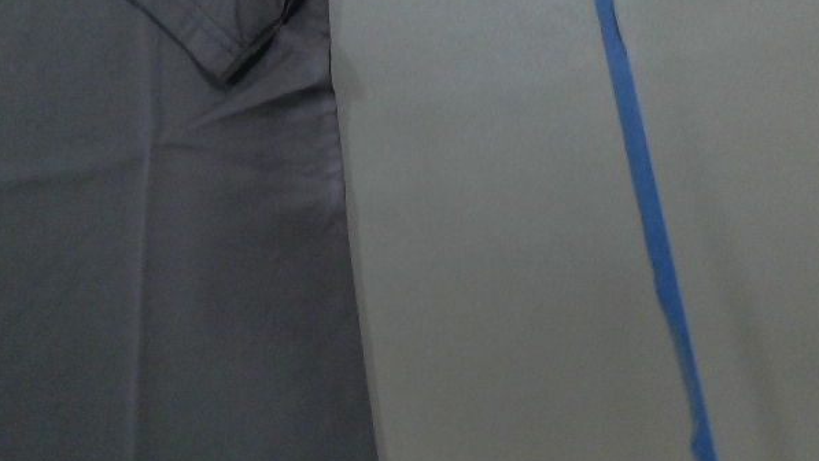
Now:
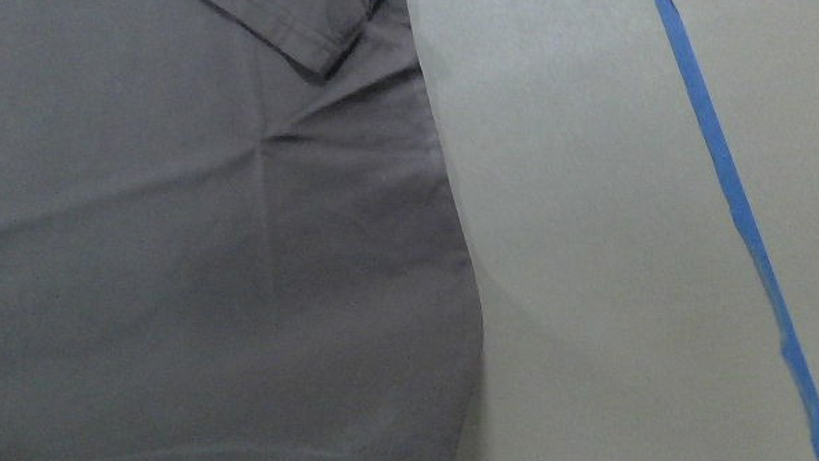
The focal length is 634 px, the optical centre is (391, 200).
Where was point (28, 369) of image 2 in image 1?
out of view
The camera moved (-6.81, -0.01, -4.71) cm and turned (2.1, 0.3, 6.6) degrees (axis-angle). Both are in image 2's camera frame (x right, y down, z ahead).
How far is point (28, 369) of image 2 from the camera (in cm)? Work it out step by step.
Match in image 1: out of view, so can't triangulate
Estimated depth ≈ 39.0 cm
